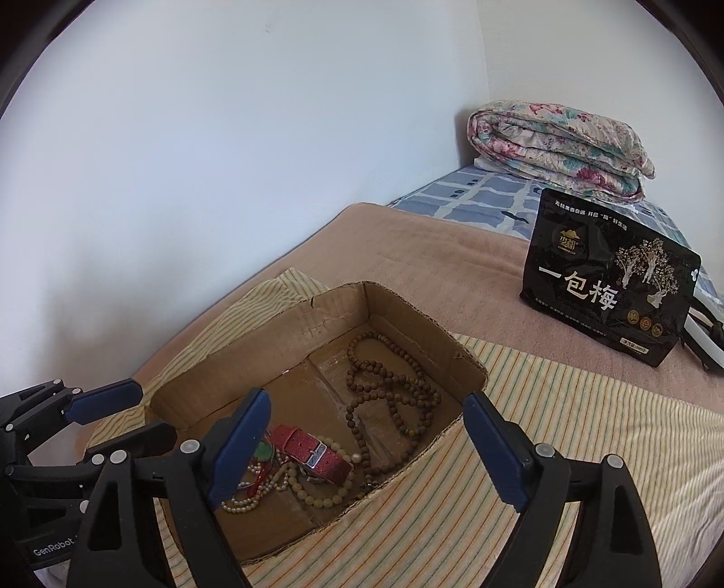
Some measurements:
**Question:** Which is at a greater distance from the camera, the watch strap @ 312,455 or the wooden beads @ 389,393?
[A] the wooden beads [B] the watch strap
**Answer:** [A] the wooden beads

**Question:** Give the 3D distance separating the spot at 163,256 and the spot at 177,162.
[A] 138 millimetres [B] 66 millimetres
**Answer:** [A] 138 millimetres

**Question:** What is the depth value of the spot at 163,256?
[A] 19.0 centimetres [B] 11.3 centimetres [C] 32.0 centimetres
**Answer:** [C] 32.0 centimetres

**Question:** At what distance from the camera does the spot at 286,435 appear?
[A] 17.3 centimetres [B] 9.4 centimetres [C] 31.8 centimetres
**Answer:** [A] 17.3 centimetres

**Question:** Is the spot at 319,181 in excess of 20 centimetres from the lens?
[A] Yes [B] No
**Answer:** [A] Yes

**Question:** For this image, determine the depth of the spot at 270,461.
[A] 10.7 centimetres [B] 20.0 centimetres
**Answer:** [B] 20.0 centimetres

